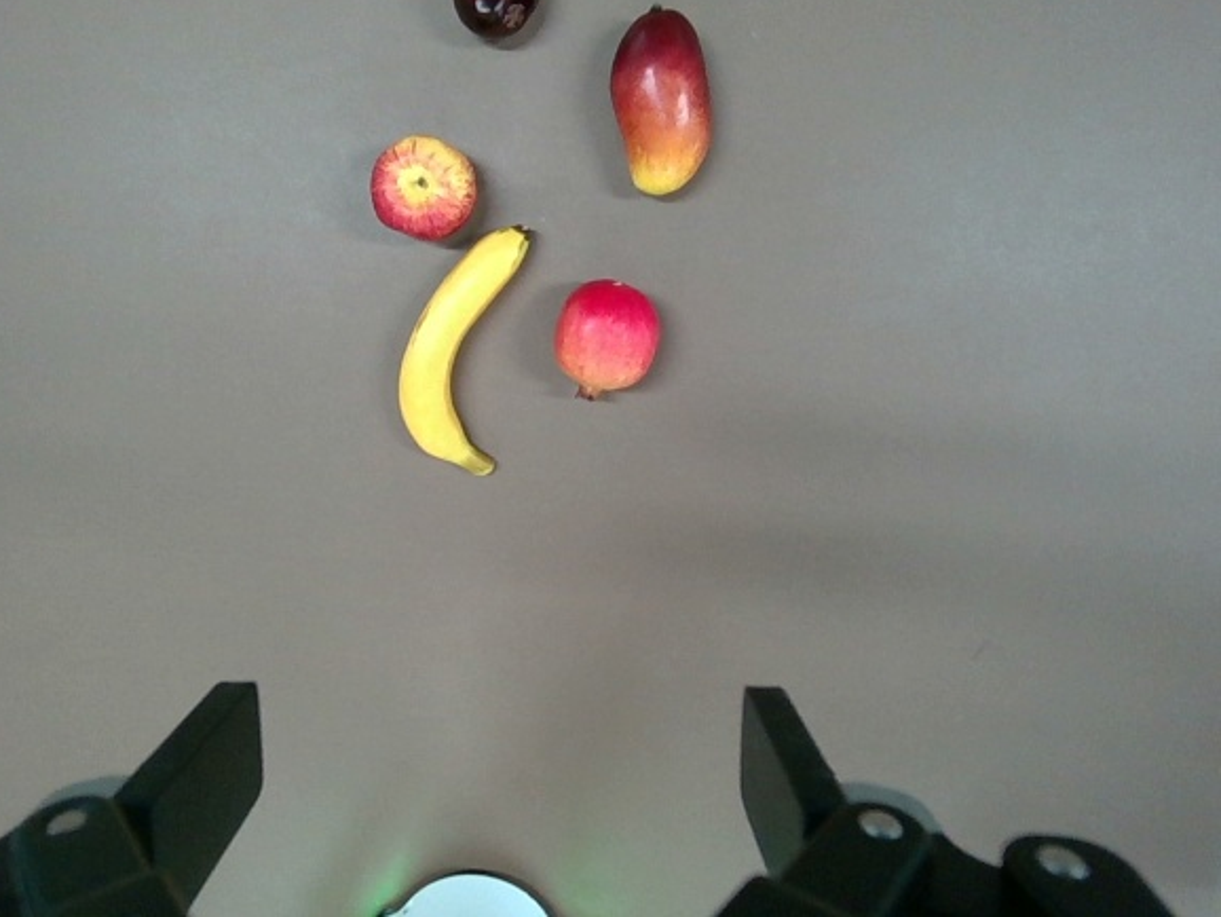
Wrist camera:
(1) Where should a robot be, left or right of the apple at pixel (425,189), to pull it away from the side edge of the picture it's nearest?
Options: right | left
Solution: right
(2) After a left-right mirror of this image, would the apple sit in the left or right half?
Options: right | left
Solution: right
